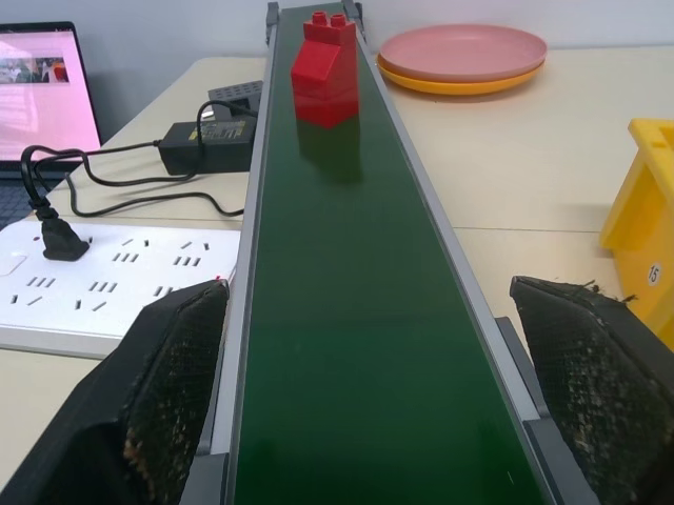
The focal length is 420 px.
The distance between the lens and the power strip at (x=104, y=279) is 249 millimetres.
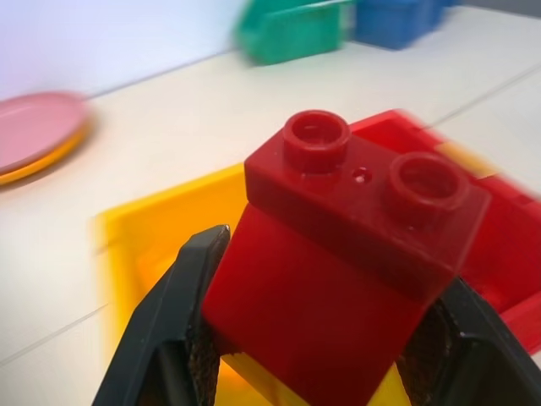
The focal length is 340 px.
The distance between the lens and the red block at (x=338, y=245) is 61 millimetres.
